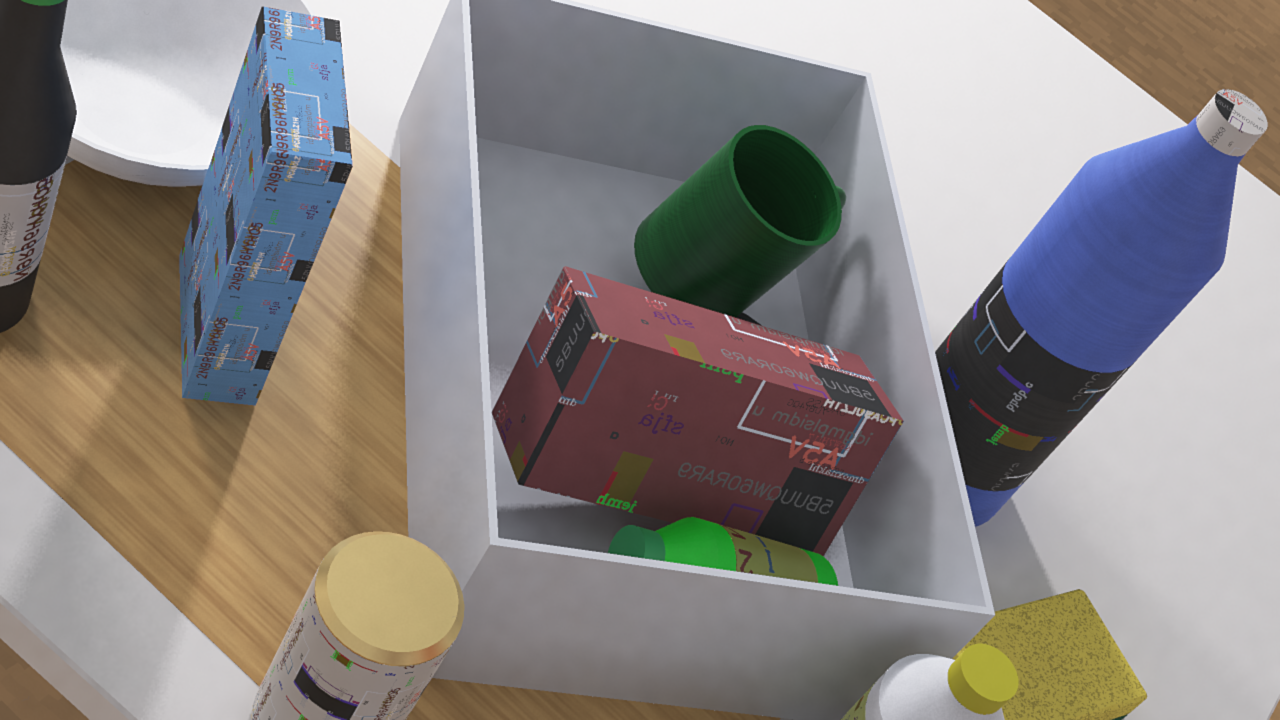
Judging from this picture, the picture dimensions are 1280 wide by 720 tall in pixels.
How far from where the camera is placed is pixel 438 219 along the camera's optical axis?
107.7 cm

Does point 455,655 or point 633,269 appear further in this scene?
point 633,269

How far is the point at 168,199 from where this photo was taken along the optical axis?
110.2cm

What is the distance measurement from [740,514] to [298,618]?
0.906ft

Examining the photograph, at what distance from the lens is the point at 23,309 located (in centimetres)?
101.0

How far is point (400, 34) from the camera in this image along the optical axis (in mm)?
1257

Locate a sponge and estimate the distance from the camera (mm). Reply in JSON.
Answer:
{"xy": [1062, 661], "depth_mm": 1108}

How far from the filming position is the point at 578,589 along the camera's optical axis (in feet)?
3.042

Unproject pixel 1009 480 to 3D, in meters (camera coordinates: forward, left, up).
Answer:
(1.145, -0.211, -0.069)

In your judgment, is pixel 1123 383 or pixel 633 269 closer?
pixel 633 269

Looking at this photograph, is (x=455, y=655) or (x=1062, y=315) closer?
(x=455, y=655)

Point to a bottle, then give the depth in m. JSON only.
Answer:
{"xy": [1090, 294], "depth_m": 1.030}

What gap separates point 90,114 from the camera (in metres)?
1.112

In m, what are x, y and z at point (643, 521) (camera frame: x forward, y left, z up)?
(1.087, -0.002, -0.087)

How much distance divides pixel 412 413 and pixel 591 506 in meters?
0.109

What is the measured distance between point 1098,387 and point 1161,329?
0.162ft

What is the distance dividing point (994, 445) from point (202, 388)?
43.3 centimetres

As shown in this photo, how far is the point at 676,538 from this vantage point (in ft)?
3.263

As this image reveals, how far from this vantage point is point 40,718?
1.847m
